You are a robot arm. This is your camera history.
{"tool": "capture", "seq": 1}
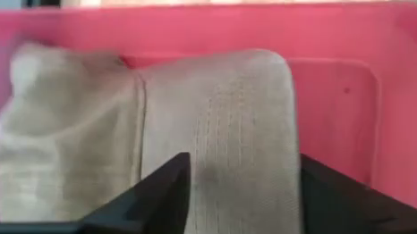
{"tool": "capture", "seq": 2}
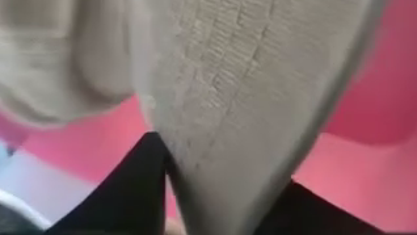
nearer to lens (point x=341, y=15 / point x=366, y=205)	Point x=341, y=15.
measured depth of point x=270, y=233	66 mm.
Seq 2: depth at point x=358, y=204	223 mm.
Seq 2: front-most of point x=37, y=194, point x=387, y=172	Point x=387, y=172.
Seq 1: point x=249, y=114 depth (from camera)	104 mm.
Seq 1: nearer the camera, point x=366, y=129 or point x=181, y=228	Point x=181, y=228.
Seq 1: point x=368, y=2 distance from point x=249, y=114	133 mm.
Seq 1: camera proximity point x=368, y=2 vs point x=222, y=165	Point x=222, y=165.
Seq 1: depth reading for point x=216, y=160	108 mm.
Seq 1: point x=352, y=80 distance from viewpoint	175 mm.
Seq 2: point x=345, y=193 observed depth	221 mm.
